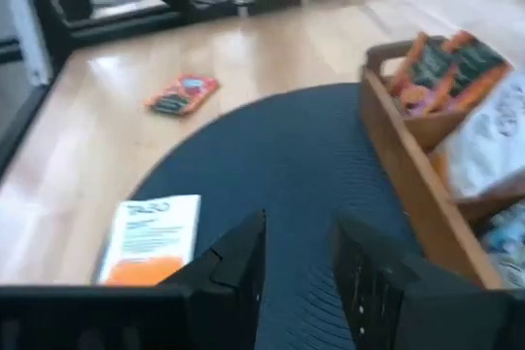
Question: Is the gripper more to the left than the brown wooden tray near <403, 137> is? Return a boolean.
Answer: True

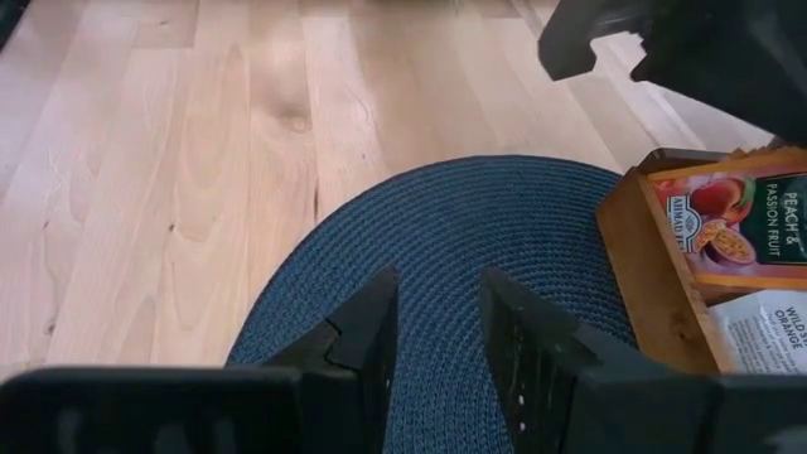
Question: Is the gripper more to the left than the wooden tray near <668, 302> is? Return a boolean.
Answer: True

